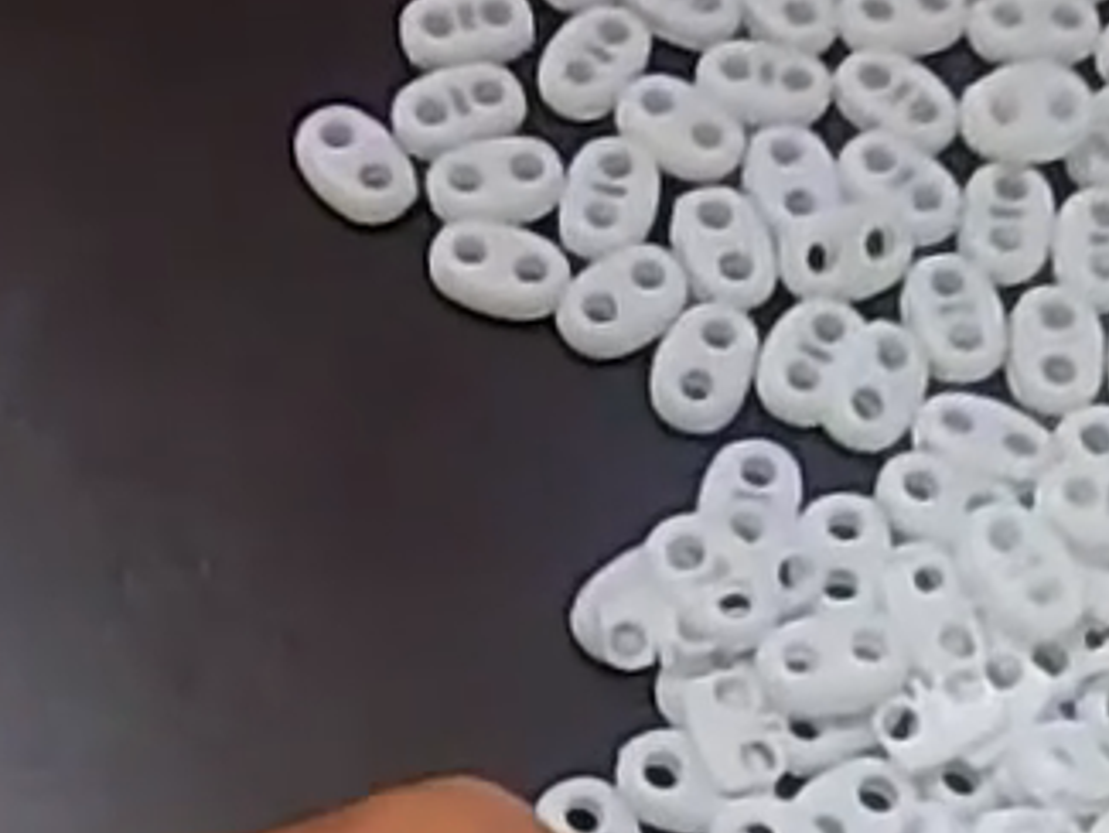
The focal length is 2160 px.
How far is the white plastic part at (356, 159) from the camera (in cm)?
35.0
